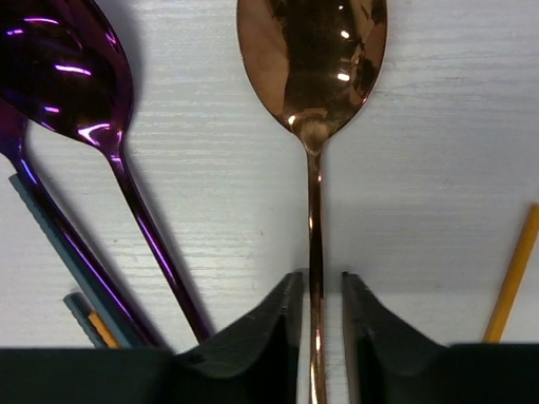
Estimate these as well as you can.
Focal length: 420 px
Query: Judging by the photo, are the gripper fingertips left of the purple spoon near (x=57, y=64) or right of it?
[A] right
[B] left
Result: [A] right
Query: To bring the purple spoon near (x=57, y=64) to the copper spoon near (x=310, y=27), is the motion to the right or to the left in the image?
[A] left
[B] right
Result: [B] right
